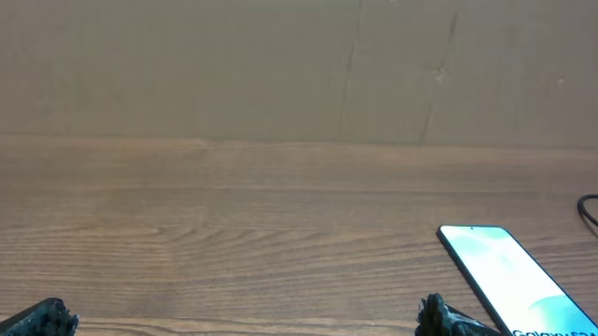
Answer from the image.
* **the phone left-right relation to gripper:** Right.
* **end effector advance needed to reach the phone:** 16 cm.
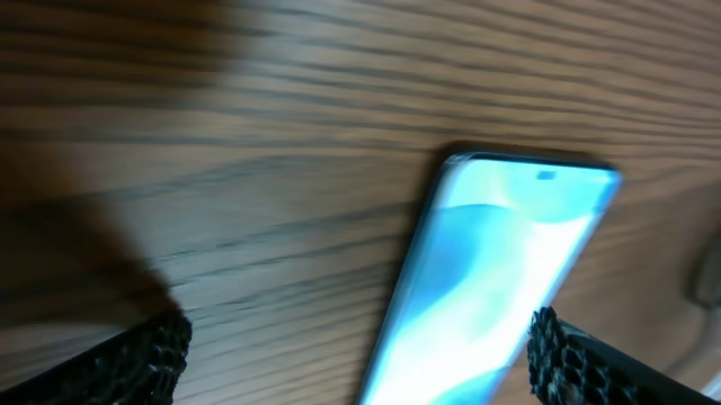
* **the phone left-right relation to gripper:** Right.
* **end effector advance needed to reach the phone:** 3 cm.
